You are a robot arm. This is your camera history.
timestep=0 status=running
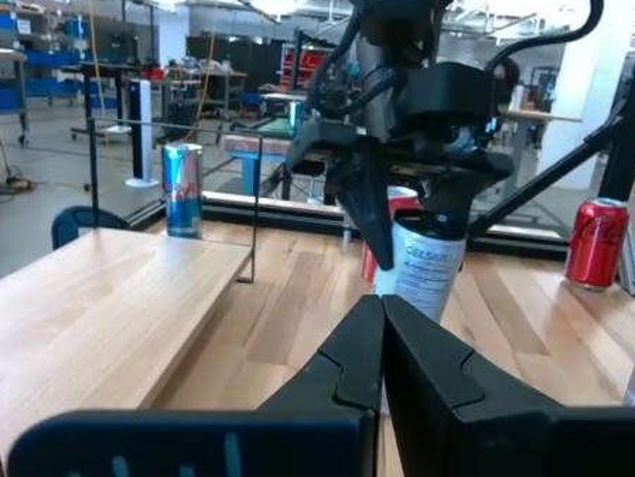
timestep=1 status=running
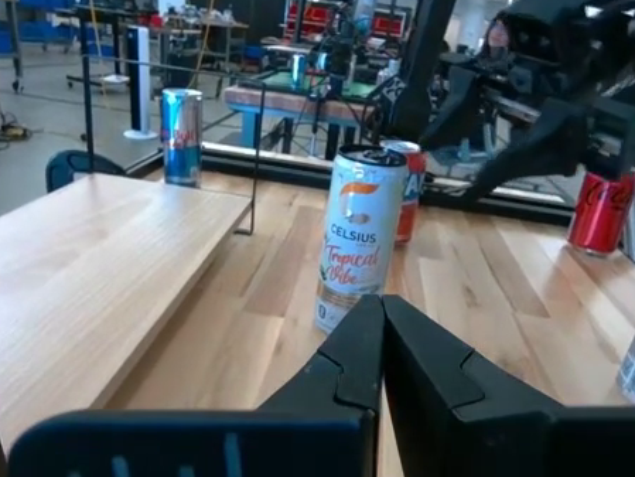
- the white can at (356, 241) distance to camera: 35 centimetres.
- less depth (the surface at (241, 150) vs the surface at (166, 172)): The surface at (166, 172).
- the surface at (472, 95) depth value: 37 centimetres.
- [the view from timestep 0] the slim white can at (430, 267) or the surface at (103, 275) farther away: The surface at (103, 275).
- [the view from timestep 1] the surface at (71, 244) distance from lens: 40 centimetres.
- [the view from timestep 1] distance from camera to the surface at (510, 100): 37 centimetres.
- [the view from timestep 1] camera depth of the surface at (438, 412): 6 centimetres.
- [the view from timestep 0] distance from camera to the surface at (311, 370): 7 centimetres.
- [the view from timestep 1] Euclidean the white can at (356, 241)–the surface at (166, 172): 43 centimetres.
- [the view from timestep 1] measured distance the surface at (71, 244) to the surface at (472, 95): 36 centimetres.
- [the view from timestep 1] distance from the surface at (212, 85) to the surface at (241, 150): 378 centimetres.
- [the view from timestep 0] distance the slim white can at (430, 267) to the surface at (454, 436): 26 centimetres.
